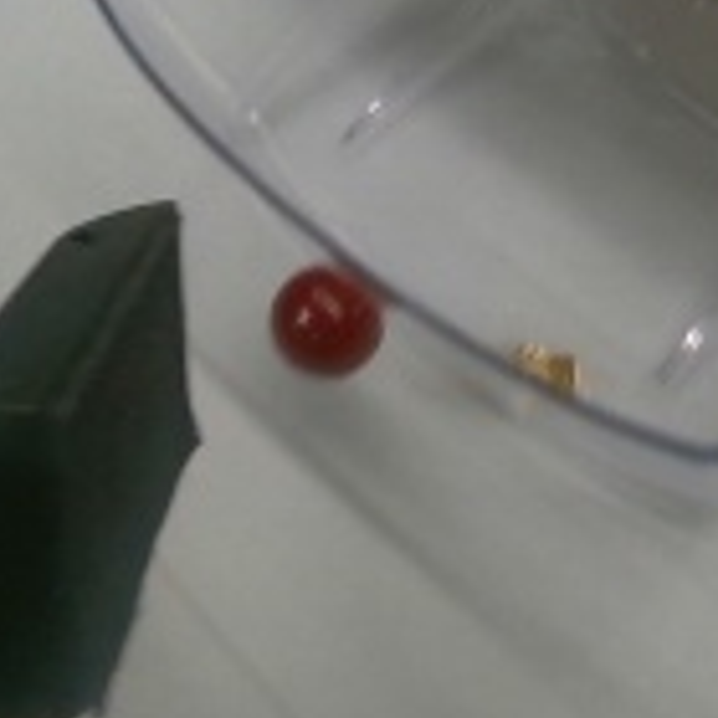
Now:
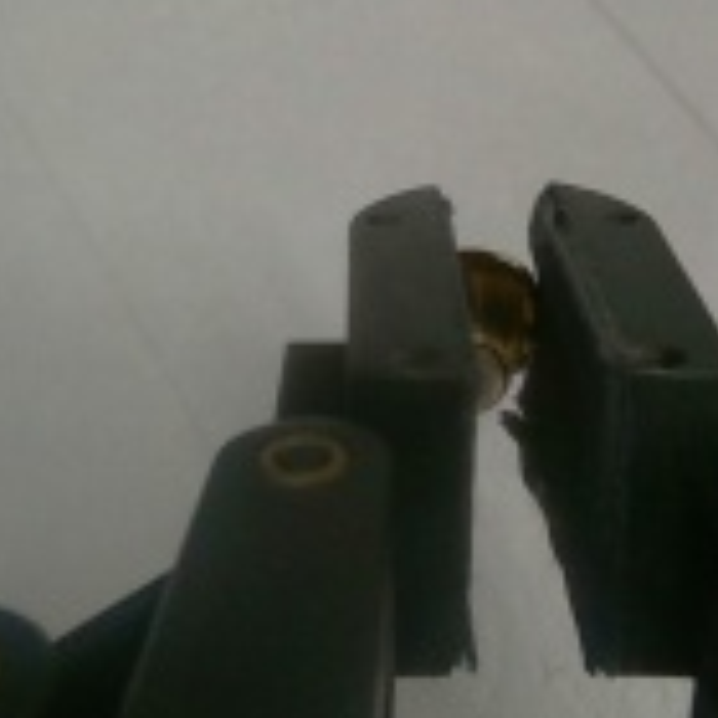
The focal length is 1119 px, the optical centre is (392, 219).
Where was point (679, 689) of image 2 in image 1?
out of view
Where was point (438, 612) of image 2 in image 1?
on the gripper
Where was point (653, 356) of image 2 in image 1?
on the gripper
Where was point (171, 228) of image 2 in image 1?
out of view
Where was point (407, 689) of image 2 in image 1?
out of view
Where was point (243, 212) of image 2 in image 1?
out of view
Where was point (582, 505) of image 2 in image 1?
on the gripper
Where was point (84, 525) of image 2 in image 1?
out of view
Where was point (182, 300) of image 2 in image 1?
out of view
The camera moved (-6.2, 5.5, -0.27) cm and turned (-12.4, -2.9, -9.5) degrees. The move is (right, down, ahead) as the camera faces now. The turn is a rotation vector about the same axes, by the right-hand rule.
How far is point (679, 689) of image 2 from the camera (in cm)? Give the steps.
Same point in image 1: out of view, so can't triangulate
Depth ≈ 14.9 cm
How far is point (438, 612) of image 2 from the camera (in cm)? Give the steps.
Same point in image 1: it moves with the camera, so can't triangulate
Depth ≈ 8.0 cm
